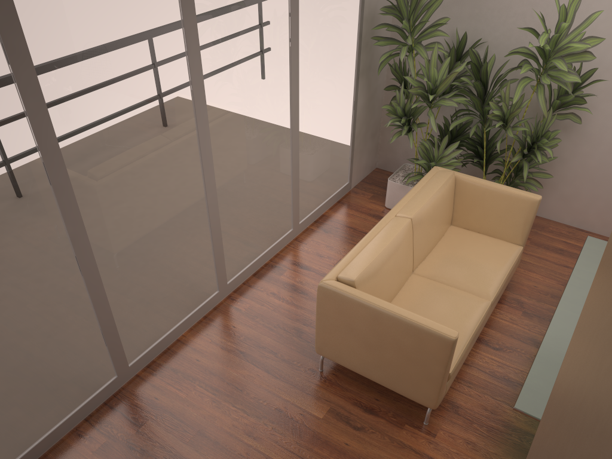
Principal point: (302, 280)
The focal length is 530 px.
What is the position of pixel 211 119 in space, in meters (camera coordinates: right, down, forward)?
(-0.57, -1.02, 3.34)

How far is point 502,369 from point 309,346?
4.47 ft

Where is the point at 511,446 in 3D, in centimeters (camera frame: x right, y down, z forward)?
(128, 101, 321)

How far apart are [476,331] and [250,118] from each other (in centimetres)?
210

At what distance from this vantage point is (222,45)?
3175 millimetres

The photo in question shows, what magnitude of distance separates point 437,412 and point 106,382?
2.14 metres

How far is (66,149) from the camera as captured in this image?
2546mm

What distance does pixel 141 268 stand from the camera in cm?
328

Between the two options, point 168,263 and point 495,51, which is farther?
point 495,51

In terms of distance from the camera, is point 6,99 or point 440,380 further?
point 440,380

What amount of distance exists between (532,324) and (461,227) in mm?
937

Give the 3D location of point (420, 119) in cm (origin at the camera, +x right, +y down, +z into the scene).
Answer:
(119, -162, 531)

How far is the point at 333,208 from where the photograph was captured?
5254 mm

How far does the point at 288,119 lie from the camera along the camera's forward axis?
13.4 ft

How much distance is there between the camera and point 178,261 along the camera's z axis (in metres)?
3.56

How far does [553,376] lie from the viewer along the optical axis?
9.54 feet

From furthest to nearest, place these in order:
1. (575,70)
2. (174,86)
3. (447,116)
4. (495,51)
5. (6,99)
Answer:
(447,116) > (495,51) > (575,70) > (174,86) > (6,99)

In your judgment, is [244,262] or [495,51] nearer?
[244,262]

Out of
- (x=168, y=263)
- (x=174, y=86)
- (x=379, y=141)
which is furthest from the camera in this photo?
(x=379, y=141)

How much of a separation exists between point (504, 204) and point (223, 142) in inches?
85.0

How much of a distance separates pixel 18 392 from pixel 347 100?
3523 mm

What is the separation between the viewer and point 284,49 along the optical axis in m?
3.70

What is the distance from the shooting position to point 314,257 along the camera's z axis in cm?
464
